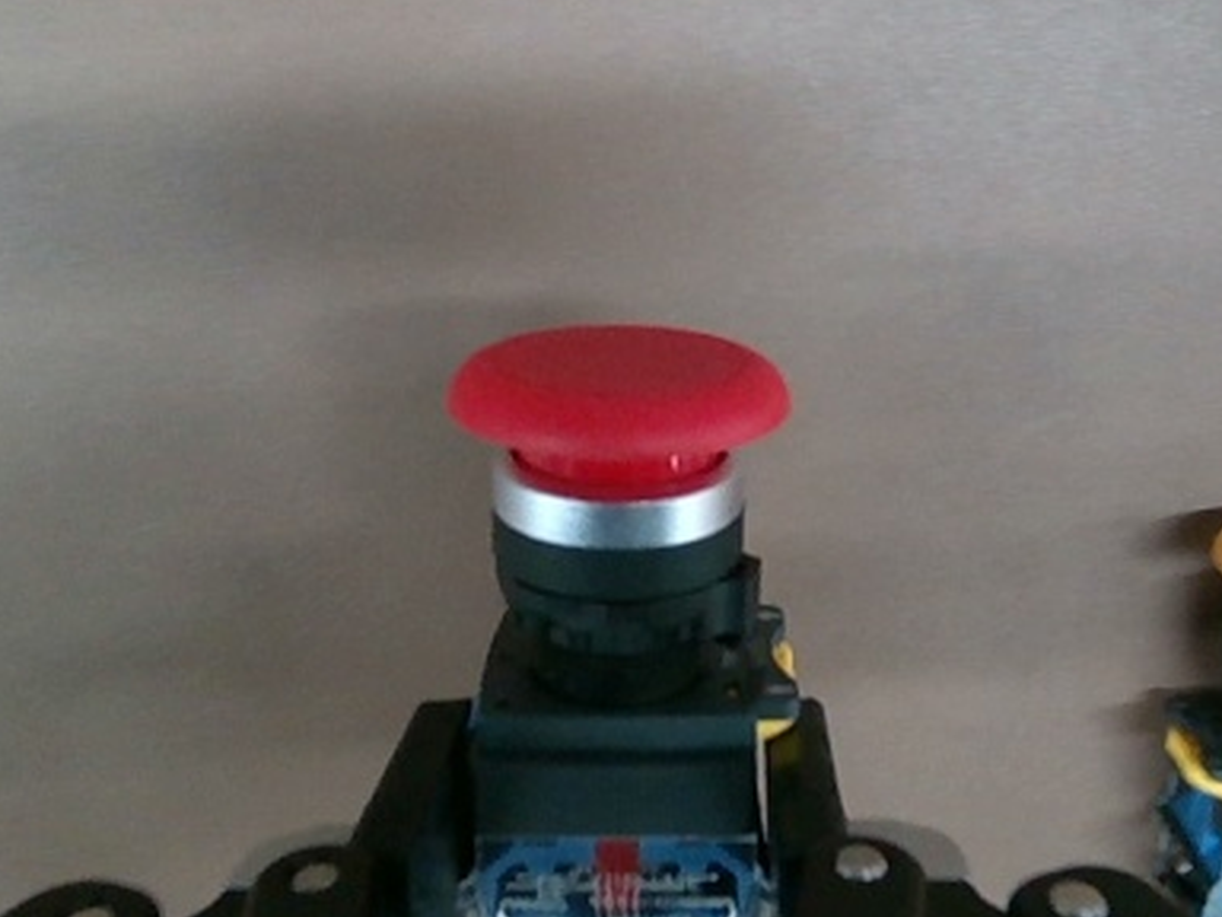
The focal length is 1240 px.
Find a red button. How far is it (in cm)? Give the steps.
Location: (622, 405)
Edge pixels: (450, 407), (787, 407)
Size in pixels = 787 − 450 = 337 px
Real size ≈ 3.9 cm
Distance from the camera = focal length × real size ÷ size in pixels = 1240 × 3.9 ÷ 337 = 14.4 cm
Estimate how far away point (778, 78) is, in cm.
21.1
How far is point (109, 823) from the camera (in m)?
0.24
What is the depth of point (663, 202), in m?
0.21
